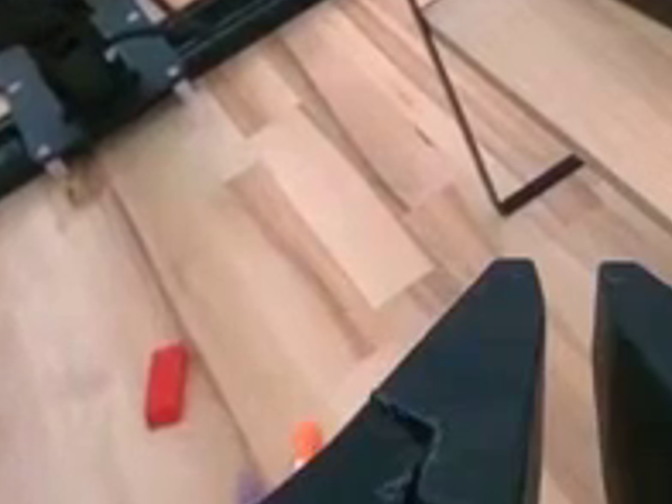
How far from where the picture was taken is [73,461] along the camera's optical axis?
2.108 feet

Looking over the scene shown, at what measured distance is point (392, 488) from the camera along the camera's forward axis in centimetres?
6.5

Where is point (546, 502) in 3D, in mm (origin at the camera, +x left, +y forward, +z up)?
(-96, 510, -112)

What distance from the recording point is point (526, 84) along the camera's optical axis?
0.48 m

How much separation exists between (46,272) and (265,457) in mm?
252

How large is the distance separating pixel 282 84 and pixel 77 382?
0.855ft

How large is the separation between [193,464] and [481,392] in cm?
54.6

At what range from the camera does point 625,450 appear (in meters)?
0.10

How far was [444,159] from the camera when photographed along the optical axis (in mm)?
692

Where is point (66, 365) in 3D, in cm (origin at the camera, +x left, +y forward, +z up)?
(15.7, 70.0, -6.5)

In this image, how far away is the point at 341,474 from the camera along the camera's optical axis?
0.220 feet

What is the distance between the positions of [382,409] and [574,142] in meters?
0.38

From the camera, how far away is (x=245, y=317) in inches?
26.24

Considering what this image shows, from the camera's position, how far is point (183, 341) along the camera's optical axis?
67.3 centimetres

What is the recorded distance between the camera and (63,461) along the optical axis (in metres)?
0.65

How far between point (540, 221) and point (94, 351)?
0.909 feet

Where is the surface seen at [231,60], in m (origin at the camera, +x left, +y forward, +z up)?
(0.078, 0.863, 0.149)

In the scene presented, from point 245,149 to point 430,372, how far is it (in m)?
0.70
